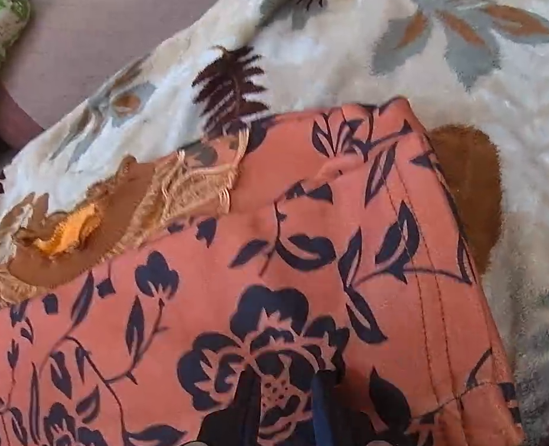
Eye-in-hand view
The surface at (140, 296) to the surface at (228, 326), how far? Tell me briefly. Just about 54 millimetres.
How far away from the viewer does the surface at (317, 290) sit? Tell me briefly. Estimated at 139 millimetres.
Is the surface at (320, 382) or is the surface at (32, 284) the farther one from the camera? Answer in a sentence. My answer is the surface at (32, 284).
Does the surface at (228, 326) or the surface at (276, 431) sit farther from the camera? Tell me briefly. The surface at (228, 326), by depth.
